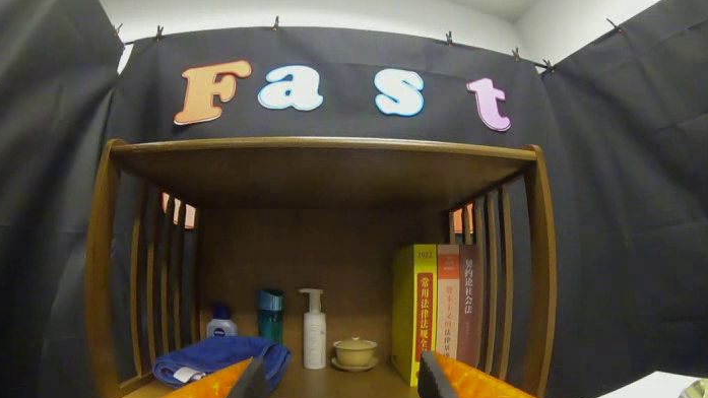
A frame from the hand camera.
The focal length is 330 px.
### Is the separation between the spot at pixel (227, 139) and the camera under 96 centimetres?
yes

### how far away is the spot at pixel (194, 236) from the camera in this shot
73.7 centimetres

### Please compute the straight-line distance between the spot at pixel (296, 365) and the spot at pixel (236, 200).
45.1 centimetres

